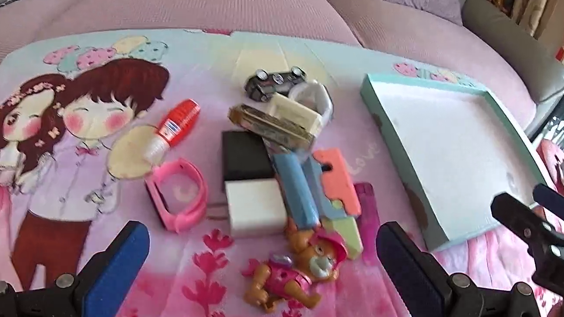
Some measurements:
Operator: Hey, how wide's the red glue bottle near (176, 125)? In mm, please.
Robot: 27 millimetres.
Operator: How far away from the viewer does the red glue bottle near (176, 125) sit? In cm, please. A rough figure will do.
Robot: 25 centimetres.
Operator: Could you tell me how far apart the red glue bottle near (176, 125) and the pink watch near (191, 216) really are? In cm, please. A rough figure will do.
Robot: 9 centimetres.
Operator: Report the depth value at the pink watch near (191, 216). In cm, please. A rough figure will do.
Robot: 20 centimetres.
